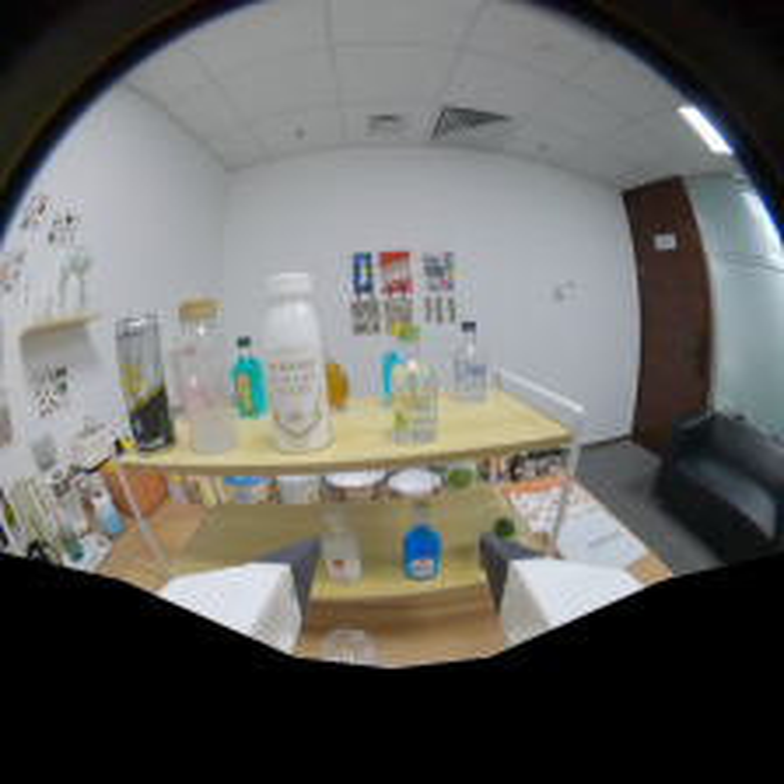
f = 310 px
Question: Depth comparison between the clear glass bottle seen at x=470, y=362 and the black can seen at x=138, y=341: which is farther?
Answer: the clear glass bottle

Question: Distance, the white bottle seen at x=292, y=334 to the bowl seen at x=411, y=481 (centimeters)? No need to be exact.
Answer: 59cm

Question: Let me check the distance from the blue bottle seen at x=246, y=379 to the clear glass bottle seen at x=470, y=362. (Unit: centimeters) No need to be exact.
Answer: 27cm

